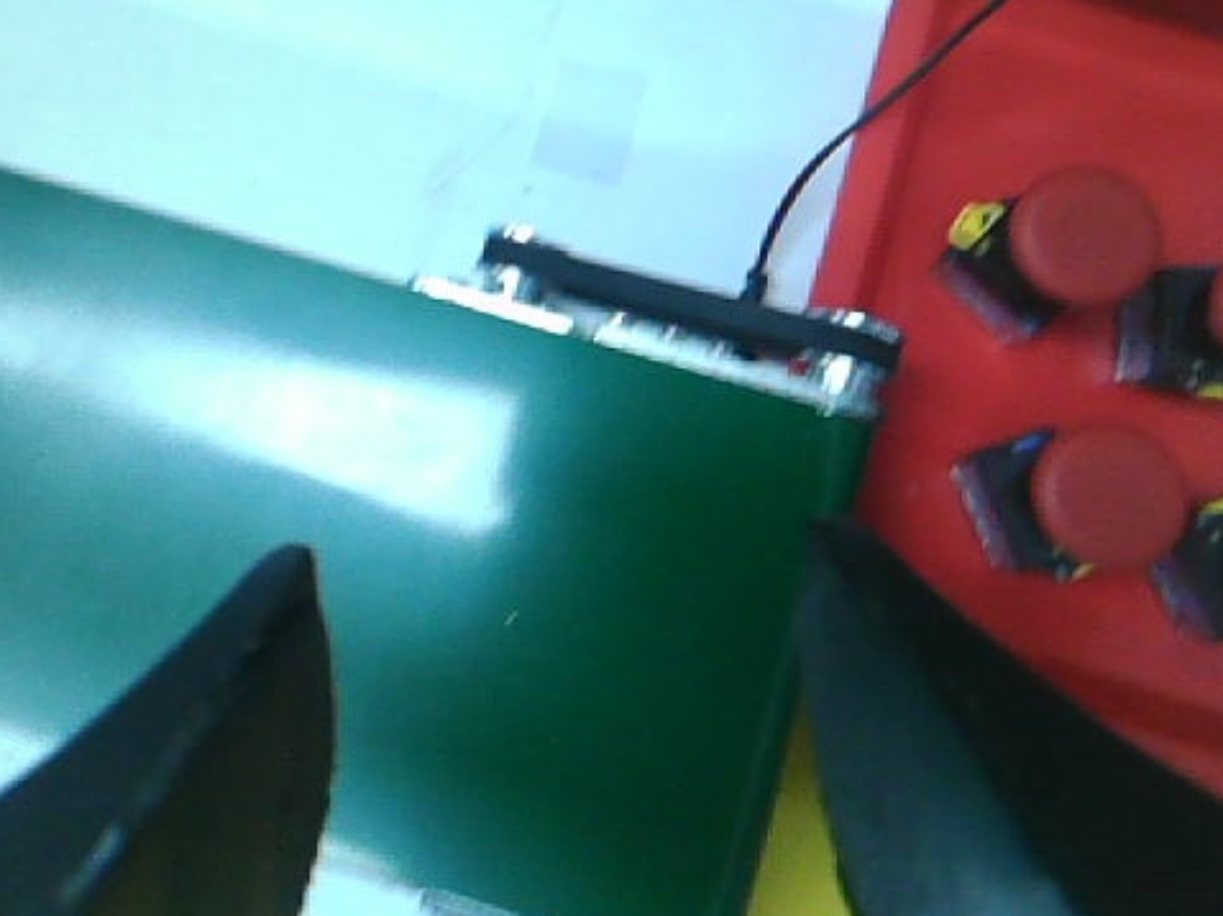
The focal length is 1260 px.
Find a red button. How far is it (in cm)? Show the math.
Position in the image: (1109, 489)
Endpoints: (1032, 497), (1185, 497)
Apparent size = 1185 − 1032 = 153 px
True size ≈ 3.7 cm
Distance = focal length × true size / apparent size = 1260 × 3.7 / 153 = 30.5 cm
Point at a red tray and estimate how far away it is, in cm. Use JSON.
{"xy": [1183, 75], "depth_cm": 41.1}
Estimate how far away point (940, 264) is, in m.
0.391
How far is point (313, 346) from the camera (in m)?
0.331
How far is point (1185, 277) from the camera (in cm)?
36.2
